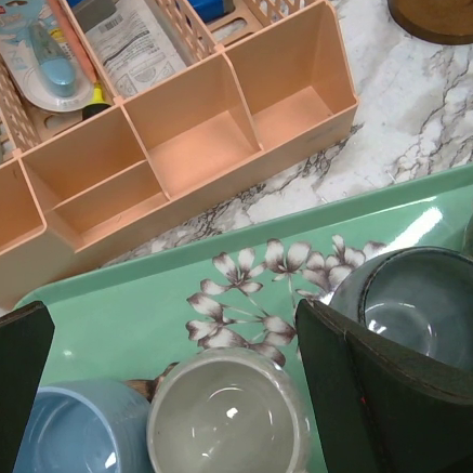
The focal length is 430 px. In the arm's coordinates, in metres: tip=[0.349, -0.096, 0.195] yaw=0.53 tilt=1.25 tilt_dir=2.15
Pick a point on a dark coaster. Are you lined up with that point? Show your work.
Dark coaster: pixel (445, 18)
Going straight down, the gripper lands at: (207, 350)
Offset right in the image ≈ 0.208 m
Offset up in the image ≈ 0.290 m
Image right, in the arm's axes = (cos(yaw), sin(yaw)) = (cos(0.53), sin(0.53)) = (0.863, 0.506)
Image up, in the arm's axes = (-sin(yaw), cos(yaw)) = (-0.506, 0.863)
Move = offset right * image right + offset up * image up = 0.208 * (0.863, 0.506) + 0.290 * (-0.506, 0.863) = (0.033, 0.356) m
Target = tip + move = (0.349, -0.096) + (0.033, 0.356) = (0.382, 0.260) m
Distance to move = sqrt(0.033^2 + 0.356^2) = 0.358 m
Lined up (within 0.02 m)? 0.358 >= 0.02, so no
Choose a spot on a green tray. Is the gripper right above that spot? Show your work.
Green tray: pixel (128, 317)
Going straight down, the gripper lands at: (207, 350)
Offset right in the image ≈ -0.072 m
Offset up in the image ≈ 0.041 m
Image right, in the arm's axes = (cos(yaw), sin(yaw)) = (cos(0.53), sin(0.53)) = (0.863, 0.506)
Image up, in the arm's axes = (-sin(yaw), cos(yaw)) = (-0.506, 0.863)
Move = offset right * image right + offset up * image up = -0.072 * (0.863, 0.506) + 0.041 * (-0.506, 0.863) = (-0.083, -0.001) m
Target = tip + move = (0.349, -0.096) + (-0.083, -0.001) = (0.266, -0.097) m
Distance to move = sqrt((-0.083)^2 + (-0.001)^2) = 0.083 m
Lined up (within 0.02 m)? 0.083 >= 0.02, so no
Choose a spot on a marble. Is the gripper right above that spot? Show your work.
Marble: pixel (438, 110)
Going straight down, the gripper lands at: (207, 350)
Offset right in the image ≈ 0.189 m
Offset up in the image ≈ 0.203 m
Image right, in the arm's axes = (cos(yaw), sin(yaw)) = (cos(0.53), sin(0.53)) = (0.863, 0.506)
Image up, in the arm's axes = (-sin(yaw), cos(yaw)) = (-0.506, 0.863)
Move = offset right * image right + offset up * image up = 0.189 * (0.863, 0.506) + 0.203 * (-0.506, 0.863) = (0.060, 0.271) m
Target = tip + move = (0.349, -0.096) + (0.060, 0.271) = (0.409, 0.175) m
Distance to move = sqrt(0.060^2 + 0.271^2) = 0.278 m
Lined up (within 0.02 m)? 0.278 >= 0.02, so no
